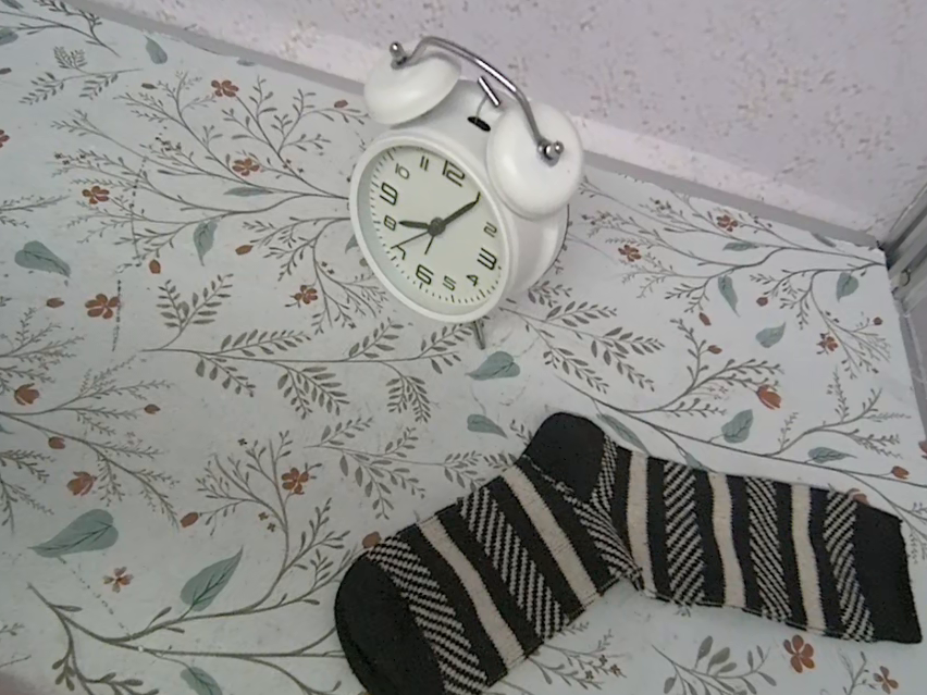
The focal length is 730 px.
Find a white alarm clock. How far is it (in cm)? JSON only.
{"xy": [459, 188], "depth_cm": 36.7}
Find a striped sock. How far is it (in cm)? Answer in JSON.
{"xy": [453, 600], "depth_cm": 33.7}
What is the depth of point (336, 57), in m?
0.569
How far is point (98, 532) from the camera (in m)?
0.330
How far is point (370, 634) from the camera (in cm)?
31.9
